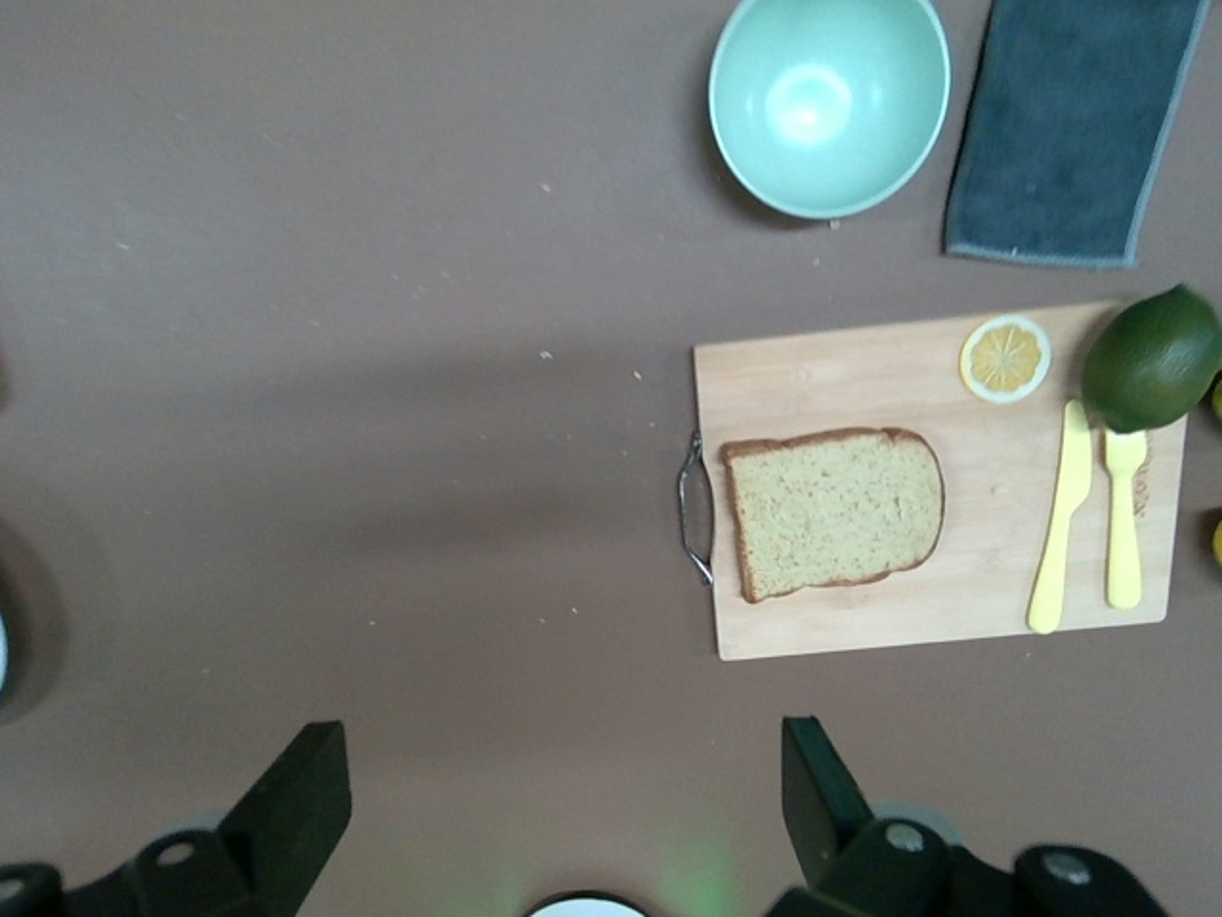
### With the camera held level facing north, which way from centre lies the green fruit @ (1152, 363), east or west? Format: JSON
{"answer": "east"}

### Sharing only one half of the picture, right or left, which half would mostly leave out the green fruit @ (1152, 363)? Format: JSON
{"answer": "left"}

